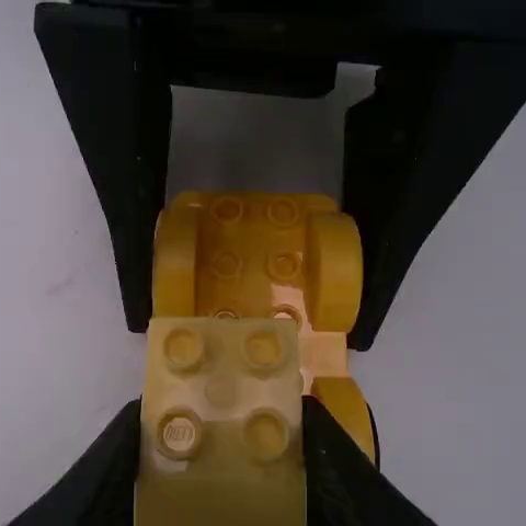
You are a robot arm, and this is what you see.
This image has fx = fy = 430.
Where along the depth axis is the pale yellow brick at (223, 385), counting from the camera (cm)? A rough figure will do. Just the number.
9

